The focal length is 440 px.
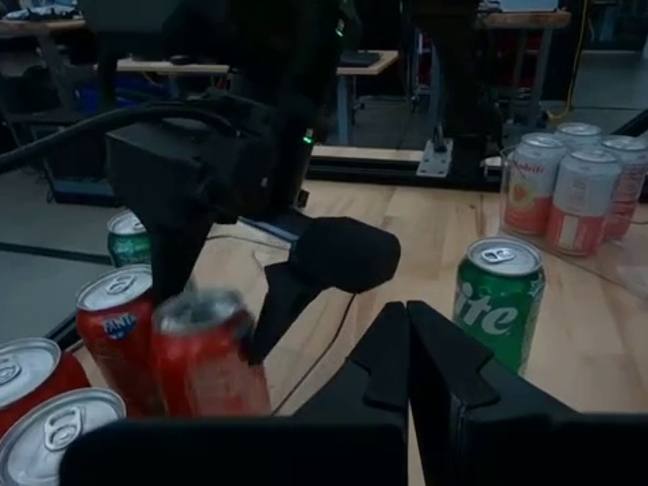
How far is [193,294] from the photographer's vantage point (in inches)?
11.15

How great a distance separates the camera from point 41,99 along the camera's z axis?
3554mm

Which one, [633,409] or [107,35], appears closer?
[107,35]

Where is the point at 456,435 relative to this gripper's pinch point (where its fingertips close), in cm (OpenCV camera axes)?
(0.0, 0.8, -4.6)

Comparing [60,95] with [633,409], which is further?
[60,95]

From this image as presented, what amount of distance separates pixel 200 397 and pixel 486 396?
0.233 metres

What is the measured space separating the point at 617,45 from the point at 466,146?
219.60 inches

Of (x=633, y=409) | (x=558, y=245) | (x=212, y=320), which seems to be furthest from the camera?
(x=558, y=245)

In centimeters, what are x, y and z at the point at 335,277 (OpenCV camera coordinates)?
(0.6, 1.7, 21.1)

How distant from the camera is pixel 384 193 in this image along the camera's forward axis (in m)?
0.723

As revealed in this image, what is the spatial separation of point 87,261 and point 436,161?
7.122ft

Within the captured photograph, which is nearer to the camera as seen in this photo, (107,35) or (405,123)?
(107,35)

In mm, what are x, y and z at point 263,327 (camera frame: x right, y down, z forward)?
(-33, 48, 251)

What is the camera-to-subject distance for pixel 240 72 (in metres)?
0.227

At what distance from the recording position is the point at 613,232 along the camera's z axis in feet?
1.708

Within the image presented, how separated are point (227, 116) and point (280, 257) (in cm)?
35.2

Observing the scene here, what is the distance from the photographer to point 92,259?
238.6cm

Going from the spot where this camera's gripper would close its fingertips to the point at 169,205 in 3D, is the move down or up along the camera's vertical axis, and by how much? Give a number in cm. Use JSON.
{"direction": "up", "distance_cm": 3.7}

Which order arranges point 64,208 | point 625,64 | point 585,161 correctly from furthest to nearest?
1. point 625,64
2. point 64,208
3. point 585,161

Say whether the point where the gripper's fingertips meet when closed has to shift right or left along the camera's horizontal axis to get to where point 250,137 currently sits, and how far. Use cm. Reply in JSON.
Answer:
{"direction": "left", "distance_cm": 5.4}

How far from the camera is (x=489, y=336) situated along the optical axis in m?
0.320

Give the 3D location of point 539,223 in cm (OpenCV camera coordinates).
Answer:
(27.9, -2.5, 54.5)

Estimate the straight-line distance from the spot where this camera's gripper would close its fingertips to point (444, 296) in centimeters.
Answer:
38.4

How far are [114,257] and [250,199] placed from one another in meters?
0.237

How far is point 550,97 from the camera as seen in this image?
358.5 centimetres

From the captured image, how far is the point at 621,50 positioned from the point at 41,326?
6.087 meters

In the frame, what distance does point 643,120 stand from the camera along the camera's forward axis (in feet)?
1.938
